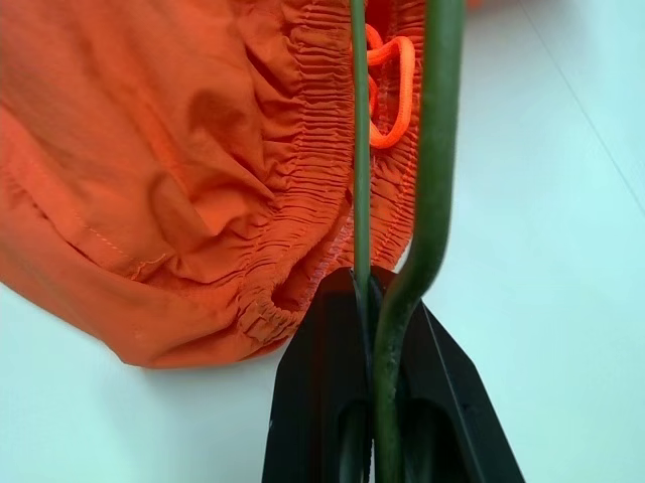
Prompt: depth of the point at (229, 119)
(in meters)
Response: 0.126 meters.

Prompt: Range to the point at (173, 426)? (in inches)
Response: 5.3 inches.

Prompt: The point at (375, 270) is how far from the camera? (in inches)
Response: 3.3 inches.

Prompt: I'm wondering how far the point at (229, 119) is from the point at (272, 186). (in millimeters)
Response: 26 millimeters.

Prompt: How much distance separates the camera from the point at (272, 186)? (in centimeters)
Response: 13.7 centimeters.

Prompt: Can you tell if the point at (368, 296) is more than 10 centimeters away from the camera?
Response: Nope.

